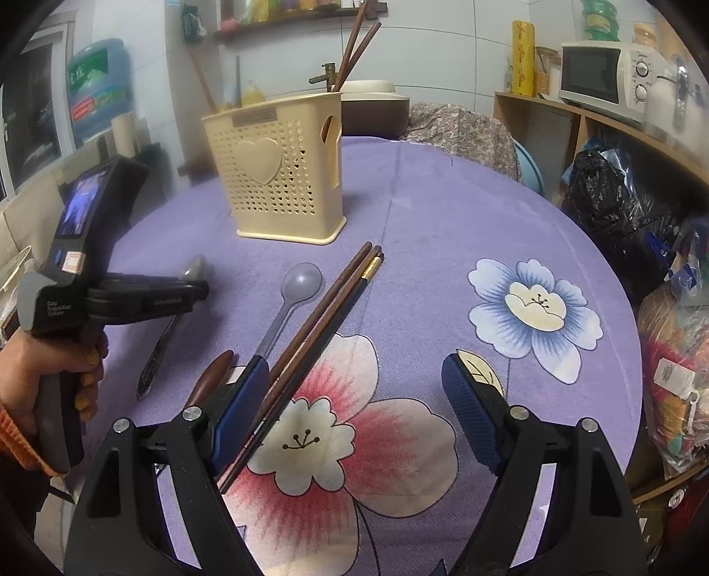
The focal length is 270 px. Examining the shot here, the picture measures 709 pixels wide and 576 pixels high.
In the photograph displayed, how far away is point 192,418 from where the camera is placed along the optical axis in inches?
2.64

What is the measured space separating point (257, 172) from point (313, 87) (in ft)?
3.488

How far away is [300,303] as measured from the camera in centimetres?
22.5

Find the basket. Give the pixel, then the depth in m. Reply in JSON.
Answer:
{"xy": [279, 173], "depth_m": 0.243}

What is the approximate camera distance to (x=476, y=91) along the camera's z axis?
3.017ft

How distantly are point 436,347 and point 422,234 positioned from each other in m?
0.149

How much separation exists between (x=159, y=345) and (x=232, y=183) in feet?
0.610

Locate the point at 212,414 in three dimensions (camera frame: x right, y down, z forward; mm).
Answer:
(-46, 42, 72)

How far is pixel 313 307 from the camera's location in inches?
8.72

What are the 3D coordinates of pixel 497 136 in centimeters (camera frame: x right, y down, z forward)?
(44.1, -46.3, 67.2)

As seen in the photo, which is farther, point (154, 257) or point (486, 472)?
point (154, 257)

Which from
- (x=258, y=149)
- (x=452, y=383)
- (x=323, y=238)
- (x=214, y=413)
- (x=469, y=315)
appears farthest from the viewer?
(x=323, y=238)

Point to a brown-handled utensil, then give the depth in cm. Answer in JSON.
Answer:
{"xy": [211, 377], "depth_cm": 16.1}

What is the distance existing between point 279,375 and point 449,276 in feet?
0.552

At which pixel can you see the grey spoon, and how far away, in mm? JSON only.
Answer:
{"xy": [297, 288], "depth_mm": 223}

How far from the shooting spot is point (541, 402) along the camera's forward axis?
0.140m

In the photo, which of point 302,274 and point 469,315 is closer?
point 469,315

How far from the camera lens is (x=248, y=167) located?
24.4 centimetres

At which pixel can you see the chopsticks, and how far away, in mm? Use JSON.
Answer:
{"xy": [319, 328], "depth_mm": 198}

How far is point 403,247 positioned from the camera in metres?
0.276

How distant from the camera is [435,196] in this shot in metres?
0.363

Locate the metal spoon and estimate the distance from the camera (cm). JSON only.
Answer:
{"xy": [164, 341], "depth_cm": 19.5}
